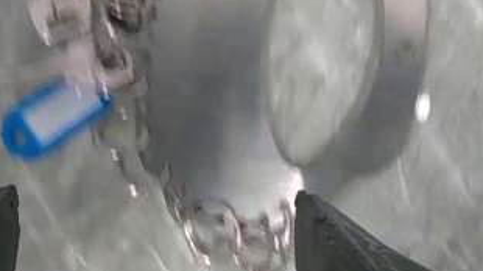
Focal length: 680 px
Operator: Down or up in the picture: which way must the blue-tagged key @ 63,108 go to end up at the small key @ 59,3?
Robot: Up
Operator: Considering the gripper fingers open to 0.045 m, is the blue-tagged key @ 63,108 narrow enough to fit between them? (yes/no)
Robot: Yes
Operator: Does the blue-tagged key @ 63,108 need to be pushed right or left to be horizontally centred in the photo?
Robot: Right
